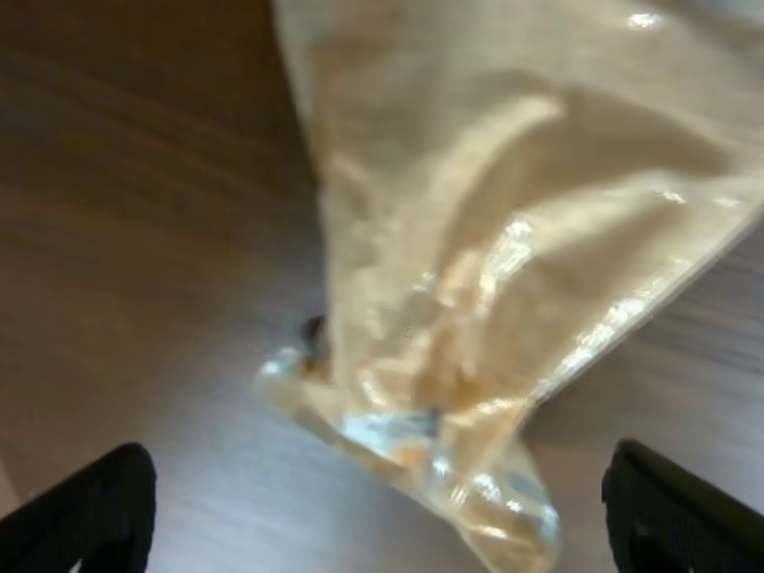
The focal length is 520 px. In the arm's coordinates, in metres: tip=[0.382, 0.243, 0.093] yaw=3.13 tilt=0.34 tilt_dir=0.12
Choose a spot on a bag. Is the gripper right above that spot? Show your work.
Bag: at (526, 239)
Going straight down, the gripper lands at: (492, 256)
Gap right in the image ≈ 0.011 m
Gap up in the image ≈ 0.007 m
Image right, in the arm's axes = (cos(yaw), sin(yaw)) = (cos(3.13), sin(3.13)) = (-1.000, 0.012)
Image up, in the arm's axes = (-sin(yaw), cos(yaw)) = (-0.012, -1.000)
Move = gap right × image right + gap up × image up = 0.011 × (-1.000, 0.012) + 0.007 × (-0.012, -1.000) = (-0.011, -0.007) m
New position = tip + move = (0.382, 0.243) + (-0.011, -0.007) = (0.371, 0.236) m
Length of the move = √((-0.011)² + (-0.007)²) = 0.013 m
Lined up (within 0.02 m)? 0.013 < 0.02, so yes
